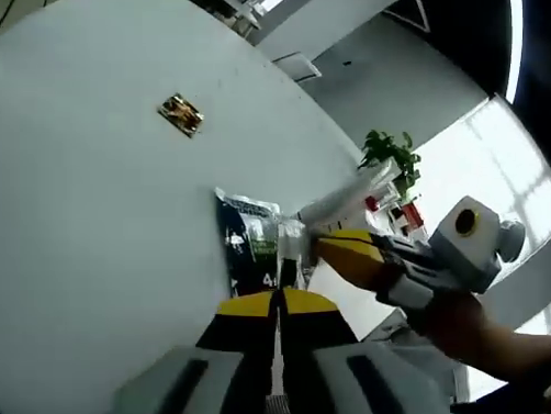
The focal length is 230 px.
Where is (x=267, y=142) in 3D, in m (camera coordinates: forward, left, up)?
(0.455, 0.017, 0.131)

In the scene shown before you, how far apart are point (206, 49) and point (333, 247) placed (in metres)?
0.58

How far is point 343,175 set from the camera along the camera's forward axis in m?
0.82

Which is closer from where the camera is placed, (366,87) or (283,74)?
(283,74)

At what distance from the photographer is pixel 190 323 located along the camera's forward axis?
0.17 m

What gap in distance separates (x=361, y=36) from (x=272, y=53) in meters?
1.69

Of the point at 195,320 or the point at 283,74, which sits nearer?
the point at 195,320

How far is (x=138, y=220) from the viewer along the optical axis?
179 mm

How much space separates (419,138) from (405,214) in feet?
4.24

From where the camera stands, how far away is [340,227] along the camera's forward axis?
0.30 m

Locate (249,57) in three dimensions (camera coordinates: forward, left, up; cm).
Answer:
(72.9, 9.5, 55.3)

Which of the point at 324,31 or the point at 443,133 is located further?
the point at 324,31

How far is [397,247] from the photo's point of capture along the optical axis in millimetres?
173

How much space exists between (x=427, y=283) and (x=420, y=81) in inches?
125.81

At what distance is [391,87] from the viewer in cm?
247.7

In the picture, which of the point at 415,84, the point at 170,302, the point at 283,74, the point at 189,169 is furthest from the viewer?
the point at 415,84

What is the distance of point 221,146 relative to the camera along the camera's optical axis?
1.078ft

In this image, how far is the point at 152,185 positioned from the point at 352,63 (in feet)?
11.94

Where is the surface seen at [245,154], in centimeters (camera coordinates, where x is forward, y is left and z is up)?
(37.0, 4.9, 8.6)

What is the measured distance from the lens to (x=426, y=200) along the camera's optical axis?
214.9 centimetres

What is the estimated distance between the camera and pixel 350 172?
3.128 feet

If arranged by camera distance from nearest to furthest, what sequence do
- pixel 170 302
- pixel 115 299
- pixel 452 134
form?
1. pixel 115 299
2. pixel 170 302
3. pixel 452 134
